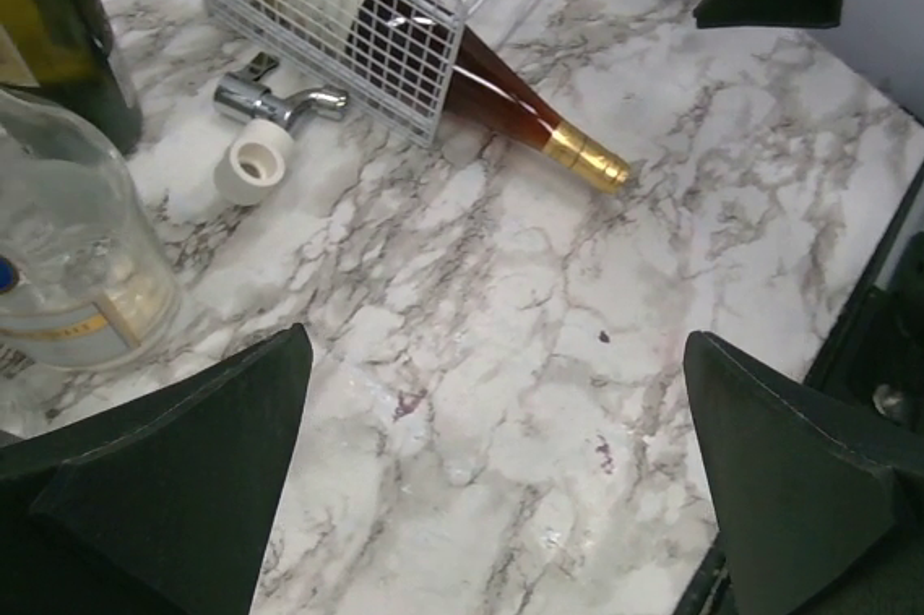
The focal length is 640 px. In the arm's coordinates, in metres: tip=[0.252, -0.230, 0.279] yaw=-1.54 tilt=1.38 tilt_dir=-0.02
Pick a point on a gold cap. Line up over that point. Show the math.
Gold cap: pixel (572, 148)
Going straight down, the gripper lands at: (399, 504)
Error right in the image ≈ 0.099 m
Error up in the image ≈ 0.244 m
Image right, in the arm's axes = (cos(yaw), sin(yaw)) = (cos(-1.54), sin(-1.54)) = (0.031, -1.000)
Image up, in the arm's axes = (-sin(yaw), cos(yaw)) = (1.000, 0.031)
Move = error right * image right + error up * image up = 0.099 * (0.031, -1.000) + 0.244 * (1.000, 0.031) = (0.247, -0.091) m
New position = tip + move = (0.252, -0.230) + (0.247, -0.091) = (0.499, -0.321) m
Distance to move = sqrt(0.247^2 + (-0.091)^2) = 0.263 m
Already lined up (within 0.02 m)? 0.263 >= 0.02, so no
